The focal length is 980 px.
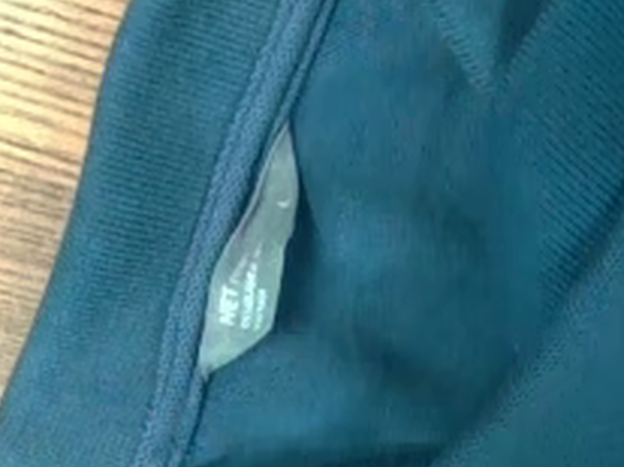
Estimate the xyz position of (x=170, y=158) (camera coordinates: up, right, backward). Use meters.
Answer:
(0.014, -0.027, -0.188)

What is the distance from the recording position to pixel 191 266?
192 millimetres

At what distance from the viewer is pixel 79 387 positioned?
0.199 m

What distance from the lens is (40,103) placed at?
0.197m

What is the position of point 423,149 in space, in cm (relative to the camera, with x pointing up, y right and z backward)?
(1.7, 2.2, -19.4)

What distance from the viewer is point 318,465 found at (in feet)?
0.678

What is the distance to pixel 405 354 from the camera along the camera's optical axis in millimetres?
201

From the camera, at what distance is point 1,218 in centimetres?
20.3

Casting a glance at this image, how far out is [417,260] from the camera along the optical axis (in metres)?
0.197

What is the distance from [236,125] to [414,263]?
0.147 ft

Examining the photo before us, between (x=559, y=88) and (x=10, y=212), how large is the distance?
11.2cm

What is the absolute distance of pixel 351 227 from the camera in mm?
196

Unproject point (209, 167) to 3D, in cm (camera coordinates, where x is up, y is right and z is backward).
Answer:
(1.3, -2.0, -19.1)

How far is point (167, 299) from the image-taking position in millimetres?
193

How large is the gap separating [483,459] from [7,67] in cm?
11.9

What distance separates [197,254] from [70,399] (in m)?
0.041

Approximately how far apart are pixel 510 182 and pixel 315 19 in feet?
0.160

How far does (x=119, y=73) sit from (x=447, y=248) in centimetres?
7.2
